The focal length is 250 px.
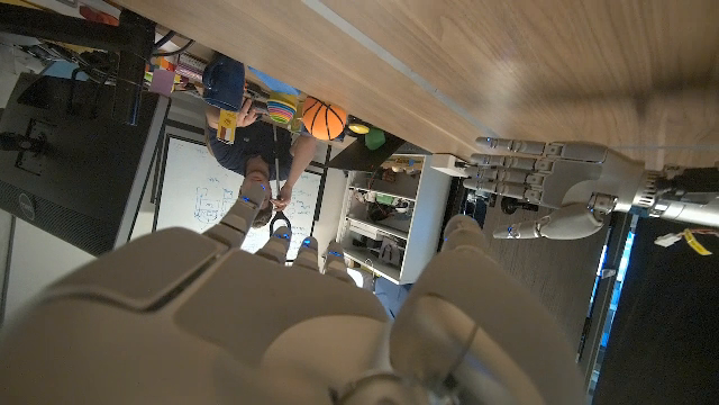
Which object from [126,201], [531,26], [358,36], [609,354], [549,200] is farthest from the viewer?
[609,354]

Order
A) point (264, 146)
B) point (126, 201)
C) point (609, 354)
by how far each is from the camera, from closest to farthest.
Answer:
1. point (126, 201)
2. point (264, 146)
3. point (609, 354)

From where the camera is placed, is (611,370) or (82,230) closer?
(82,230)

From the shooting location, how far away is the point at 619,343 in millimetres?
1584

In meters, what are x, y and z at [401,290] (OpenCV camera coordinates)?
(0.393, 0.635, 2.080)

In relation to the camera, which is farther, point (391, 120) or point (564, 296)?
point (564, 296)

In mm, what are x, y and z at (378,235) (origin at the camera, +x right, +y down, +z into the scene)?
(220, 235, 2334)

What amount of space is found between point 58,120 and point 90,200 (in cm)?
25.6

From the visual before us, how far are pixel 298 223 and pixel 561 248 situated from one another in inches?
77.02

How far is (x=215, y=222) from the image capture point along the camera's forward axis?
1.83 m

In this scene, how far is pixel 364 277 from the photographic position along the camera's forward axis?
2221 millimetres

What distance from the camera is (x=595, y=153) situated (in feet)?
1.05

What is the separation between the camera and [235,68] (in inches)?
22.33

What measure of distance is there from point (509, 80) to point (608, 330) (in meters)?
2.15

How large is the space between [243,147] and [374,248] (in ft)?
5.14

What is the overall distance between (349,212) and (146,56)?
2.21 m

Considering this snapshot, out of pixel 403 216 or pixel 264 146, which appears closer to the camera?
pixel 264 146

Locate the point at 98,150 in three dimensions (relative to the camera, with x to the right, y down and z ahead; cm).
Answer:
(-59.8, -12.6, 58.1)

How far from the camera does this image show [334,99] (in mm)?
554

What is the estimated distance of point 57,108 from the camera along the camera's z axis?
0.65m

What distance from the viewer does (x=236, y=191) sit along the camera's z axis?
74.16 inches

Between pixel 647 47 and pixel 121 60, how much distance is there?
70.1 centimetres

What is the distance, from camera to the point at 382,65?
37.1 centimetres
